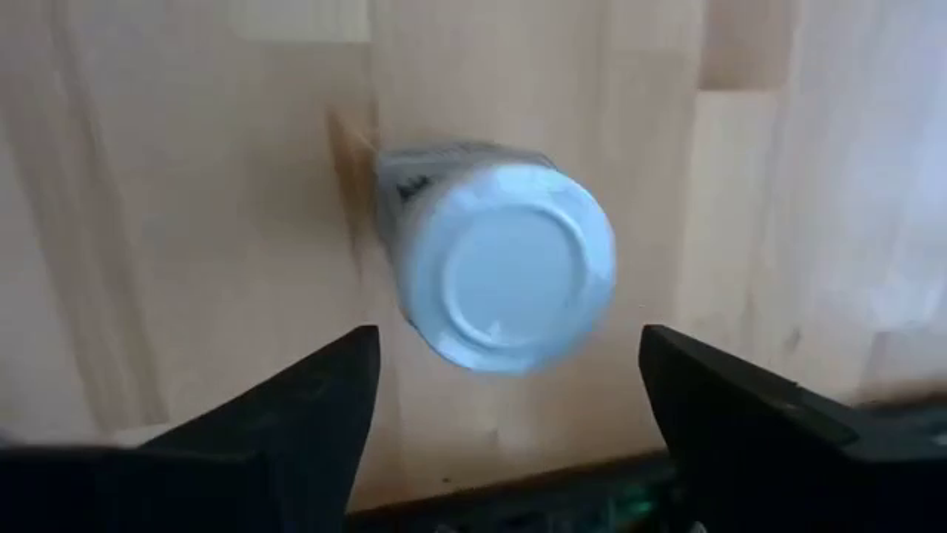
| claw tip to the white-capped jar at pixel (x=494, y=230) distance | 0.030 metres |
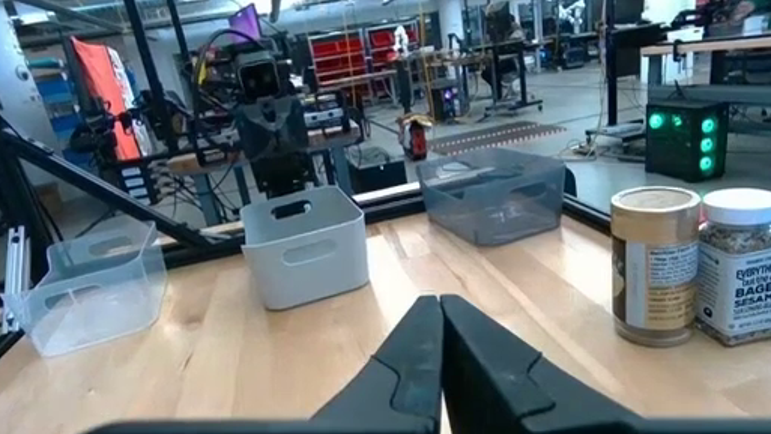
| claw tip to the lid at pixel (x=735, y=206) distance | 0.312 metres |
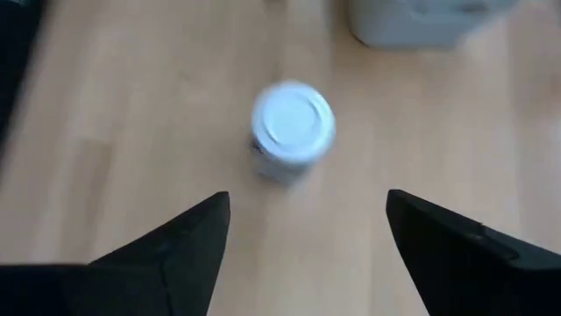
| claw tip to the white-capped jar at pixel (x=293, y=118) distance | 0.061 metres |
